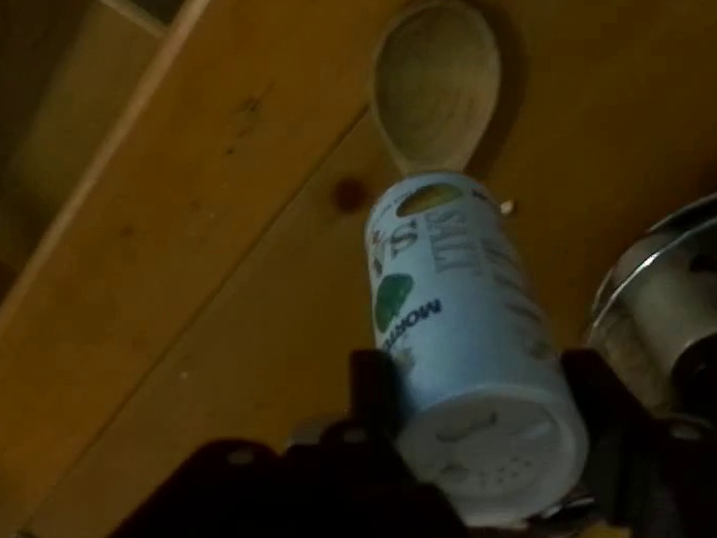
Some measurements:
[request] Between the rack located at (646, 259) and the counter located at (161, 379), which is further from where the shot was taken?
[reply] the counter
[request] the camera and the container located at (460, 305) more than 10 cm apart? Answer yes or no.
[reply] yes
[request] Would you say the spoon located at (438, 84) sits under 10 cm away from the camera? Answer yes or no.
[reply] no
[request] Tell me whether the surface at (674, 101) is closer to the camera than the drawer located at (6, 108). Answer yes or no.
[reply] yes
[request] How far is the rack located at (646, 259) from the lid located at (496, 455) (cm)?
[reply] 24.4 cm
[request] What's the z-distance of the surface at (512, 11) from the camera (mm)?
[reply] 322 mm
